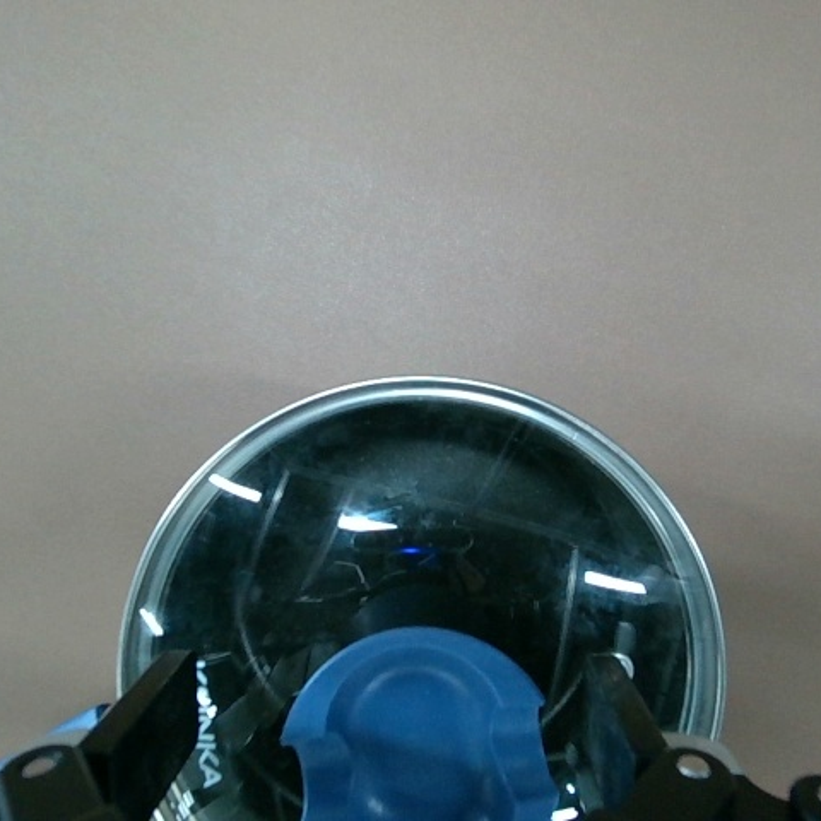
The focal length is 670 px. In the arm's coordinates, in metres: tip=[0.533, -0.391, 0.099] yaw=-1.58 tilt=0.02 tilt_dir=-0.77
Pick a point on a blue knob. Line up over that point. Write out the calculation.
Blue knob: at (416, 727)
Where the gripper would land: (393, 668)
Error right in the image ≈ 0.006 m
Error up in the image ≈ -0.003 m
Image right, in the arm's axes = (cos(yaw), sin(yaw)) = (cos(-1.58), sin(-1.58)) = (-0.009, -1.000)
Image up, in the arm's axes = (-sin(yaw), cos(yaw)) = (1.000, -0.009)
Move = error right × image right + error up × image up = 0.006 × (-0.009, -1.000) + (-0.003) × (1.000, -0.009) = (-0.003, -0.006) m
Target = tip + move = (0.533, -0.391) + (-0.003, -0.006) = (0.530, -0.397) m
Distance to move = √((-0.003)² + (-0.006)²) = 0.007 m
Lined up before the move (within 0.02 m)? 0.007 < 0.02, so yes
